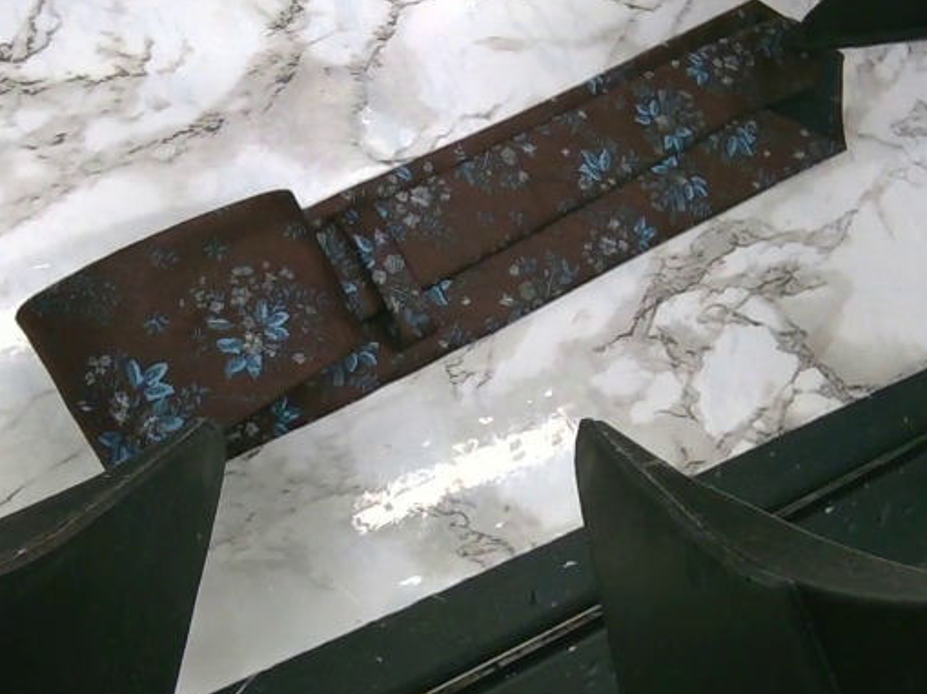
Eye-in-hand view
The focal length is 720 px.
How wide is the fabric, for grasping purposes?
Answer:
Approximately 0.064 m
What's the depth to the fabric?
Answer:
Approximately 0.180 m
